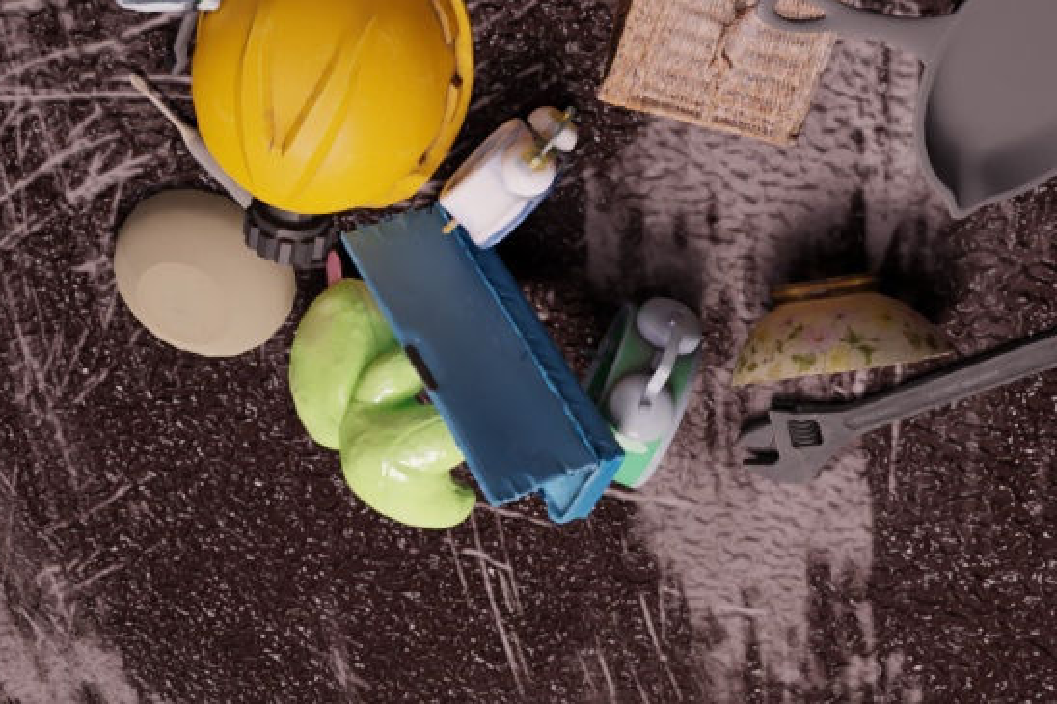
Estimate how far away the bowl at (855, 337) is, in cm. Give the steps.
Edge pixels: (732, 378), (952, 349)
Actual size ≈ 15.1 cm
Size in the image = sqrt((952 - 732)^2 + (378 - 349)^2) = 222 px
Focal length ≈ 1770 px
Distance from the camera = focal length * actual size / size in the image = 1770 * 15.1 / 222 = 120.4 cm
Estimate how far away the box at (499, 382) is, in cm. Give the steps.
Edge pixels: (406, 212), (578, 518)
Actual size ≈ 24.5 cm
Size in the image = sqrt((578 - 406)^2 + (518 - 212)^2) = 351 px
Distance from the camera = focal length * actual size / size in the image = 1770 * 24.5 / 351 = 123.5 cm
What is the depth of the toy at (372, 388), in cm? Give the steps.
Edge pixels: (317, 295), (448, 529)
Actual size ≈ 20.2 cm
Size in the image = sqrt((448 - 317)^2 + (529 - 295)^2) = 268 px
Distance from the camera = focal length * actual size / size in the image = 1770 * 20.2 / 268 = 133.4 cm
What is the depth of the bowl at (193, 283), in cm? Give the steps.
Edge pixels: (113, 273), (294, 273)
Actual size ≈ 14.4 cm
Size in the image = 294 - 113 = 181 px
Distance from the camera = focal length * actual size / size in the image = 1770 * 14.4 / 181 = 140.8 cm
